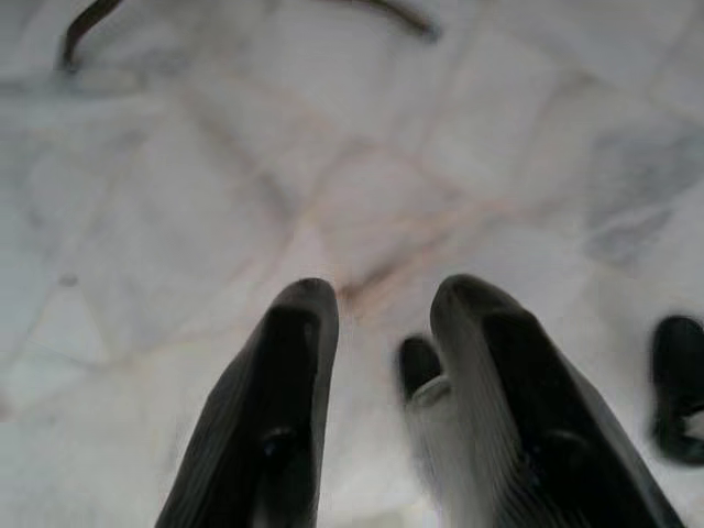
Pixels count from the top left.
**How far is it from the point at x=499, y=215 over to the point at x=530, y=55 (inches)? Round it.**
Best guess: 12 inches.

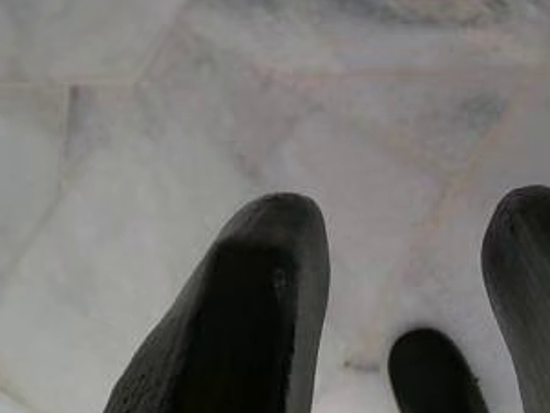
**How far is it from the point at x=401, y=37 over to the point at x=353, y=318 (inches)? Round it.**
Best guess: 11 inches.

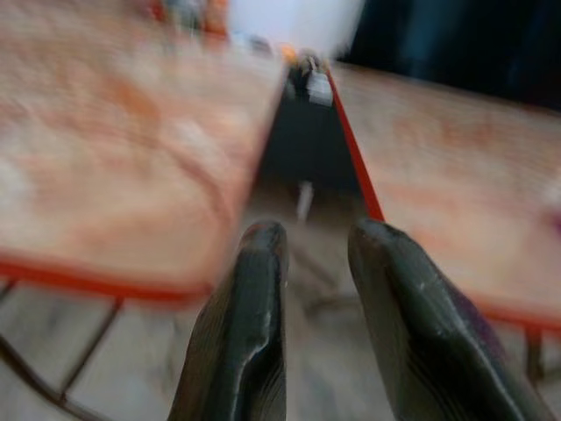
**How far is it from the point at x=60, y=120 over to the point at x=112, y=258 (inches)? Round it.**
Best guess: 7 inches.

